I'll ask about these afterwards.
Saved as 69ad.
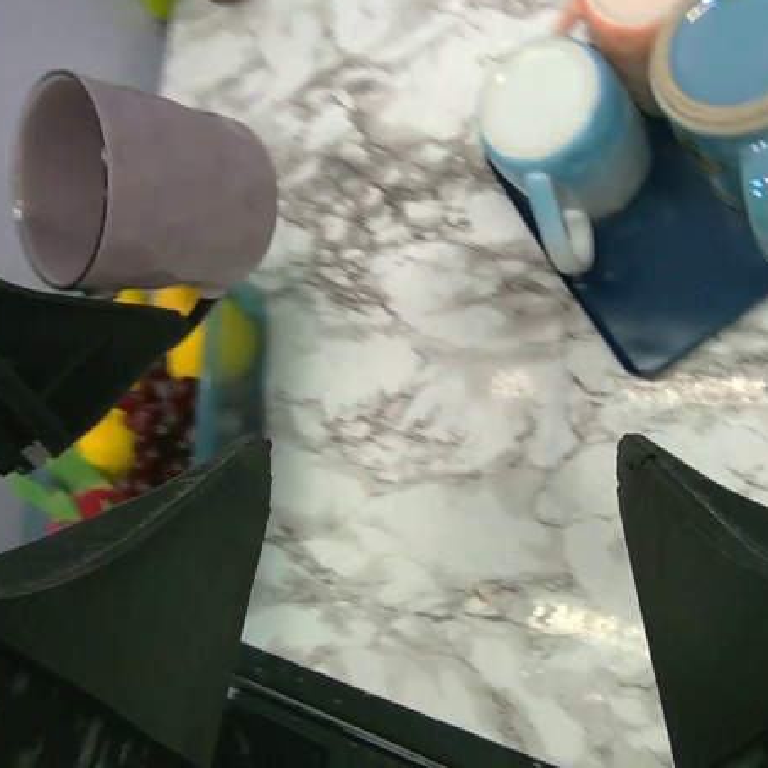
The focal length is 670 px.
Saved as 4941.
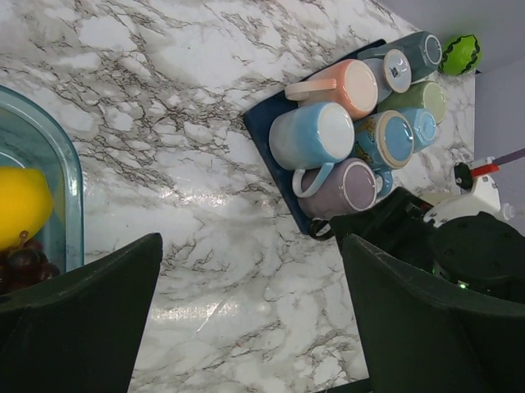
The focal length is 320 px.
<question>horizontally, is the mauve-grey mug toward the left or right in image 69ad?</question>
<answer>left</answer>
